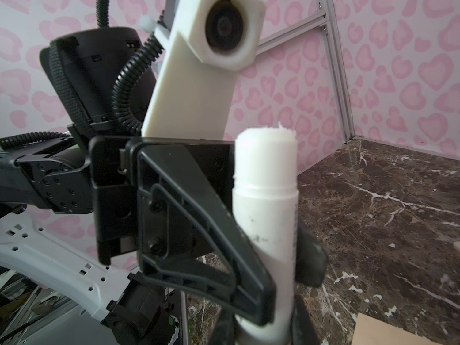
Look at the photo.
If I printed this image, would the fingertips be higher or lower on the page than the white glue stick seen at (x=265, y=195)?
The fingertips are lower in the image.
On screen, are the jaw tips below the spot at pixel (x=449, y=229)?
Yes.
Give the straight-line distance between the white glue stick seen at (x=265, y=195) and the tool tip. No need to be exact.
Distance is 0.05 m.
